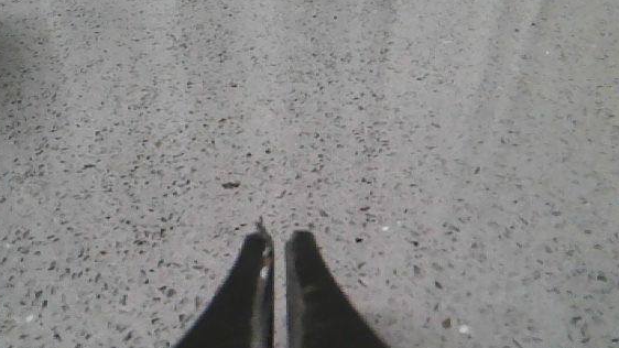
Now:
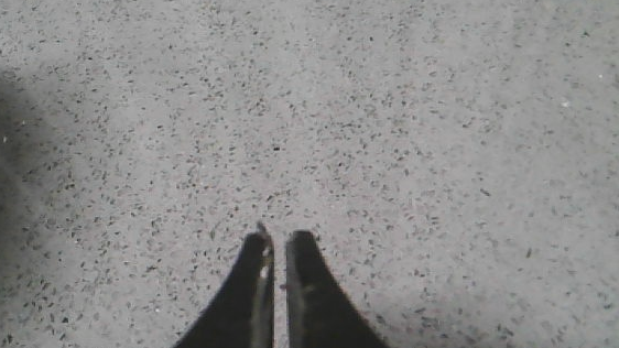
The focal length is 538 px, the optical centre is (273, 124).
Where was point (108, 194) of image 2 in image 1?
[56, 111]
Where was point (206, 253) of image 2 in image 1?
[150, 160]
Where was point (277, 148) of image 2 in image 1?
[234, 86]
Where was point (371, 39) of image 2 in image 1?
[335, 17]
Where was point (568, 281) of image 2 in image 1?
[515, 194]
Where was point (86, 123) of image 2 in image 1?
[45, 59]
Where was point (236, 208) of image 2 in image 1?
[186, 128]
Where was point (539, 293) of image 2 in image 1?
[485, 202]
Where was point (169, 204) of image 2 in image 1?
[118, 121]
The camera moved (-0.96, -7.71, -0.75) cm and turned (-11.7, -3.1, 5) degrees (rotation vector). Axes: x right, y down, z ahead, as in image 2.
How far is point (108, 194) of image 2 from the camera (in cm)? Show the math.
In image 1: (56, 111)
Lens distortion: small
Corrected for the turn = (56, 111) rotated by (11.7, 3.1, -5) degrees = (80, 19)
Disparity in y = 19 − 194 = -175 px
Pixels from centre = 19 − 124 = -105 px
Depth = (focal length × move down − pixels from centre × move ahead) ÷ disparity = (538 × (-7.71) − (-105) × (-0.75)) ÷ (-175) = (-4147.98 − 78.75) ÷ (-175) = -4226.73 ÷ (-175) = 24.2 cm
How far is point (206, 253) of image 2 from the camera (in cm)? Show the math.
In image 1: (150, 160)
Lens distortion: small
Corrected for the turn = (150, 160) rotated by (11.7, 3.1, -5) degrees = (179, 59)
Disparity in y = 59 − 253 = -194 px
Pixels from centre = 59 − 124 = -65 px
Depth = (focal length × move down − pixels from centre × move ahead) ÷ disparity = (538 × (-7.71) − (-65) × (-0.75)) ÷ (-194) = (-4147.98 − 48.75) ÷ (-194) = -4196.73 ÷ (-194) = 21.6 cm
